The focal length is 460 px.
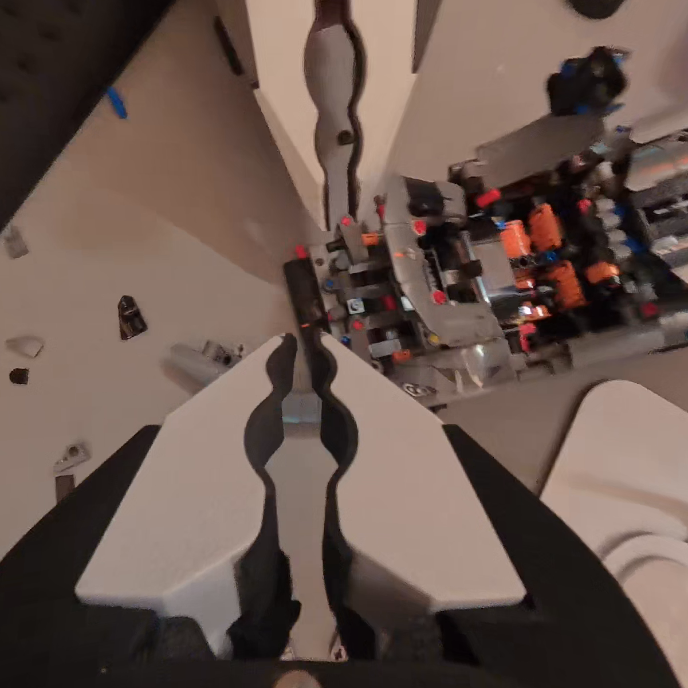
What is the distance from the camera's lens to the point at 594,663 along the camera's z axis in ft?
0.18

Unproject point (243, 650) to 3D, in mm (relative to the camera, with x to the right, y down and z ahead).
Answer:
(-50, 149, 206)

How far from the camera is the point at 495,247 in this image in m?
0.24

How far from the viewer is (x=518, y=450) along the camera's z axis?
0.27m

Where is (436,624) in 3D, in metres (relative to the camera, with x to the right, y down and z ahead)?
(0.012, 0.038, 0.060)

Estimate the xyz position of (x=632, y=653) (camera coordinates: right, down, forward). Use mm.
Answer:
(36, 39, 58)

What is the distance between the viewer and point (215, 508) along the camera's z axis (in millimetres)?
72

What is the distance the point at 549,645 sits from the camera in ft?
0.19

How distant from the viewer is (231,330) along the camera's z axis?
25.0 centimetres

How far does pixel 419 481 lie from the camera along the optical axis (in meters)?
0.08

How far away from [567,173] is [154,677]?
28.3 cm

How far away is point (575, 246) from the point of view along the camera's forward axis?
0.25 m

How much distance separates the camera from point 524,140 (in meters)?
0.24
